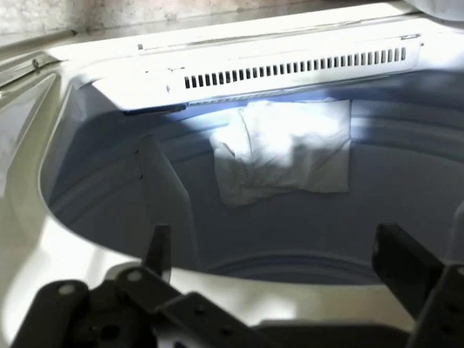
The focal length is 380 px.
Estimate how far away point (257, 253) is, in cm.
87.0
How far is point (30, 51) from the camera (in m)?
0.539
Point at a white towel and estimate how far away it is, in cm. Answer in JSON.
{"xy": [283, 155], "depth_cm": 74.9}
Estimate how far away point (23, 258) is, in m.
0.210
